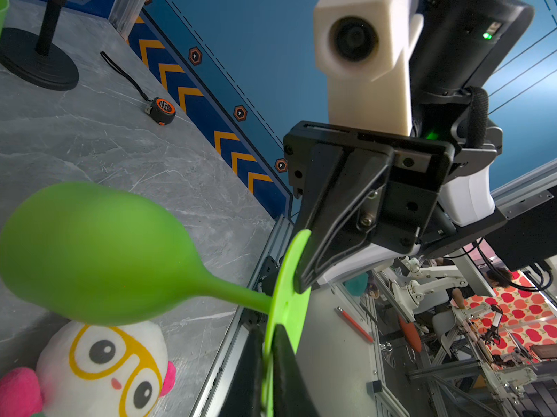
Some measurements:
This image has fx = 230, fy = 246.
### How far from the camera would you say the point at (546, 180) is? (Unit: m) Answer in JSON.
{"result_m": 0.588}

### How far does the point at (72, 179) lie from the point of view of this shot? (Unit: m) Answer in JSON.
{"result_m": 0.346}

### what depth is the point at (54, 367) at
(Unit: m) Answer in JSON.
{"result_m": 0.206}

### How far off is the point at (505, 31) from whoever took this picture? (Unit: m) Answer in JSON.
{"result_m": 0.152}

### Which one is closer up, the point at (195, 40) or the point at (359, 103)? Answer in JSON.
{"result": "point at (359, 103)"}

### distance from camera to the point at (189, 182)? (Unit: m) Answer in JSON.
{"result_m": 0.543}

### I want to know how far the point at (505, 31) is from the point at (359, 103). (Unit: m) Answer in JSON.
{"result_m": 0.105}

